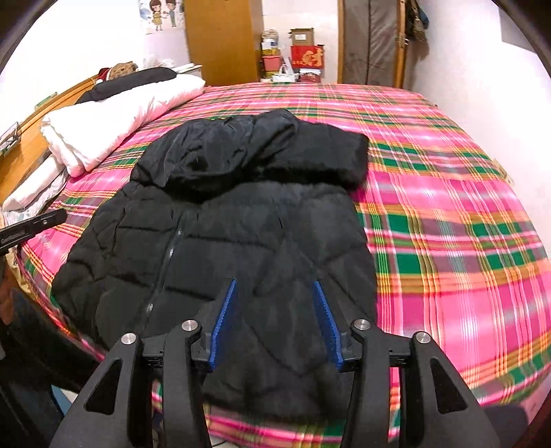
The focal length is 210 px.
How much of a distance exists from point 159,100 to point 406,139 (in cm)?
105.2

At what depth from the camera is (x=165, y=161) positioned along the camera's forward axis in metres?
0.331

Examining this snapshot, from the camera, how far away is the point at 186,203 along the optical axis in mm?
315

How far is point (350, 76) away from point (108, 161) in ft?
9.942

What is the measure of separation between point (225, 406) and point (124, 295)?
18.8 cm

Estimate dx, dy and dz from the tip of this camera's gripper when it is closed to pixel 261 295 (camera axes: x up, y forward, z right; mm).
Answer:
(-30, 82, -14)

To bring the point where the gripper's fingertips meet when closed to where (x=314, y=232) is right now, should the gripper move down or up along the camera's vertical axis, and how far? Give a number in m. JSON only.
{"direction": "up", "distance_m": 0.035}

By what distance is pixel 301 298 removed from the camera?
20.1cm

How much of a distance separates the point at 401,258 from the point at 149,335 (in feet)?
1.085

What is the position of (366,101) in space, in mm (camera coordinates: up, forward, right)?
(553, 719, 395)

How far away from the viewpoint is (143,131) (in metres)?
0.721

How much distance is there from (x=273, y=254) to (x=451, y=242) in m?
0.290

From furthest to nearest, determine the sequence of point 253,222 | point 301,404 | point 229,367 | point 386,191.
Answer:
1. point 386,191
2. point 253,222
3. point 229,367
4. point 301,404

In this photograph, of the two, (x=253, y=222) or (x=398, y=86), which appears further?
(x=398, y=86)

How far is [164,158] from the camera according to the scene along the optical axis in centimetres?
36.3

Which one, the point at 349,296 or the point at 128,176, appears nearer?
the point at 349,296

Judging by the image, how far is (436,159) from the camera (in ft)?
1.300

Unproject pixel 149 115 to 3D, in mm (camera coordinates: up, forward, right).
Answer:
(550, 765, -592)

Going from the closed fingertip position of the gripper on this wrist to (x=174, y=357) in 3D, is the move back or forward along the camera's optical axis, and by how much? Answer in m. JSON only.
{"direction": "back", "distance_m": 0.077}

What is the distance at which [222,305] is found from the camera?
0.274 feet

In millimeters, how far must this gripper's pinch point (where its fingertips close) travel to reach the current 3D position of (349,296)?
103

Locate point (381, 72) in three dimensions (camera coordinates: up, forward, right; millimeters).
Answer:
(2246, 2072, 1518)

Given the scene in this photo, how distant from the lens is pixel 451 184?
334mm

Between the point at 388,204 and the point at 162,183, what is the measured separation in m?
0.403

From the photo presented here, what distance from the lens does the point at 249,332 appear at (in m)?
0.186

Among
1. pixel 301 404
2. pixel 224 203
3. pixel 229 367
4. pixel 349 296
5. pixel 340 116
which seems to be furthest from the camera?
pixel 340 116

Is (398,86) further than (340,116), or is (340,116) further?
(398,86)
